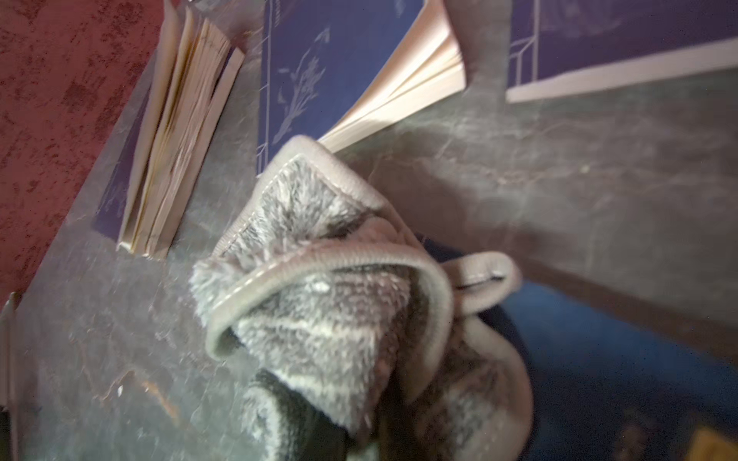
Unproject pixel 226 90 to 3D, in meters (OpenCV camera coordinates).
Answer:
(-0.124, -0.115, 0.233)

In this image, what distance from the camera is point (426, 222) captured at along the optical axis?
0.117m

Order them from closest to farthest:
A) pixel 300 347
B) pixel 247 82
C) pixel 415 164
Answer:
pixel 300 347, pixel 415 164, pixel 247 82

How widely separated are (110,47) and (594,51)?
61.8 centimetres

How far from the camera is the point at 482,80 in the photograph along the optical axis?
0.400 ft

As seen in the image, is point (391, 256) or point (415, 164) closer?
point (391, 256)

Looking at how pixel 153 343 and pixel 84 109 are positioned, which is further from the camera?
pixel 84 109

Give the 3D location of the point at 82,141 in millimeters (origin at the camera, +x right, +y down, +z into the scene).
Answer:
(-460, -131, 421)

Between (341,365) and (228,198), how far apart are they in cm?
17.4

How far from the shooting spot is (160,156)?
200 mm

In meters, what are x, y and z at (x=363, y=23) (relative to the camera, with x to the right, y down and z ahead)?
(0.000, -0.094, 0.127)

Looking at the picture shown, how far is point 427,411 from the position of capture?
76mm

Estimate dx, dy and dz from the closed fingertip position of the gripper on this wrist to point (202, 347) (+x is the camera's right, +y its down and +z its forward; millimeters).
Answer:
(-105, 22, 72)

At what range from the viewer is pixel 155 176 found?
0.653 ft

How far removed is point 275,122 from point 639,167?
0.594 feet

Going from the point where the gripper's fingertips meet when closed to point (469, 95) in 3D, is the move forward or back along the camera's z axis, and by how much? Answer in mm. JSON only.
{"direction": "forward", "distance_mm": 28}

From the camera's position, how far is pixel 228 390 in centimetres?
14.8

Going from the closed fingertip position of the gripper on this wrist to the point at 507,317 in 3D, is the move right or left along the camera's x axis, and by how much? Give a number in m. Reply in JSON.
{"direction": "right", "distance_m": 0.045}

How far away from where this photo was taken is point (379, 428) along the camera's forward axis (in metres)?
0.066

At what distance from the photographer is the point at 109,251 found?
27.7 centimetres

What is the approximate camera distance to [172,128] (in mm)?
205

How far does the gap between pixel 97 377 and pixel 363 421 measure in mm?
287

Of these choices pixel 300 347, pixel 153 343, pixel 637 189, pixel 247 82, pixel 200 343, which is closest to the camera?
pixel 300 347

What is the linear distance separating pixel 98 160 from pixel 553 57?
0.551m

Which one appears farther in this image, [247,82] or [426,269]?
[247,82]

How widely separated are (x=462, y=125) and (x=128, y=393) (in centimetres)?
28.4

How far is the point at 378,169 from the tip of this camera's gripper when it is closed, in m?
0.090
